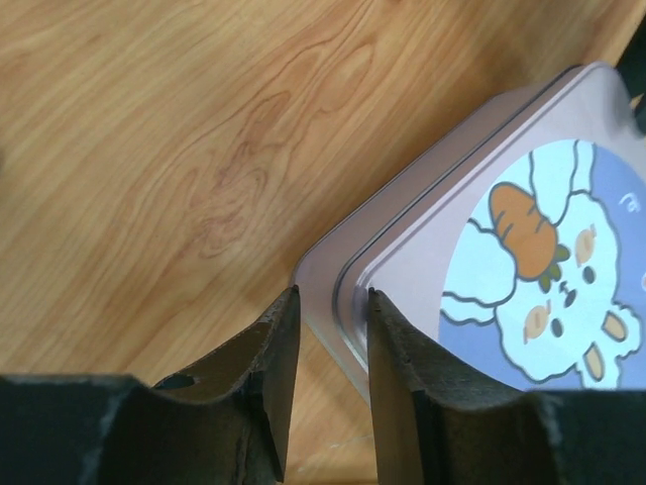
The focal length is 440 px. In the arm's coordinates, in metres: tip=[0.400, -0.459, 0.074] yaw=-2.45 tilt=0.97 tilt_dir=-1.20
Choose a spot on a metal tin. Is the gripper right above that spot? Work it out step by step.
Metal tin: at (515, 241)
Going straight down, the gripper lands at: (320, 294)
Gap right in the image ≈ 0.083 m
Gap up in the image ≈ 0.021 m
Image right, in the arm's axes = (cos(yaw), sin(yaw)) = (cos(-2.45), sin(-2.45)) = (-0.770, -0.638)
Image up, in the arm's axes = (-sin(yaw), cos(yaw)) = (0.638, -0.770)
Move = gap right · image right + gap up · image up = 0.083 · (-0.770, -0.638) + 0.021 · (0.638, -0.770) = (-0.051, -0.069) m
Goal = tip + move = (0.400, -0.459) + (-0.051, -0.069) = (0.349, -0.528) m
Distance to move = √((-0.051)² + (-0.069)²) = 0.086 m
Lined up (within 0.02 m)? 0.086 ≥ 0.02, so no
